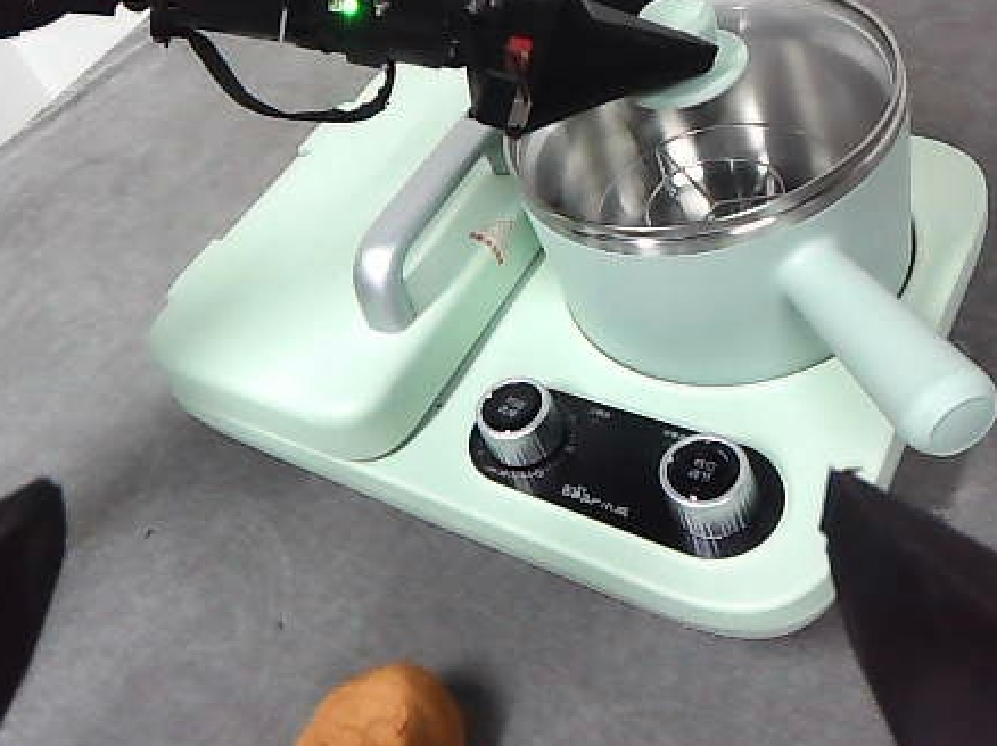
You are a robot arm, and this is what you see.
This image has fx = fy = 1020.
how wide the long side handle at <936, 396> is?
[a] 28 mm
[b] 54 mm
[a]
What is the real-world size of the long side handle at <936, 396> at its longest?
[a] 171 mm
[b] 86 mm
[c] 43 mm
[b]
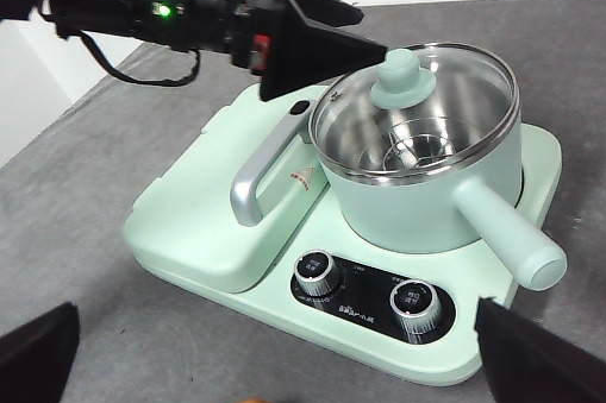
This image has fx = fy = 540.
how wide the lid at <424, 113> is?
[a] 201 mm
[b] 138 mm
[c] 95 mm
[c]
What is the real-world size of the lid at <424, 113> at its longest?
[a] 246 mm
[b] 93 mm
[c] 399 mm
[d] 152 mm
[d]
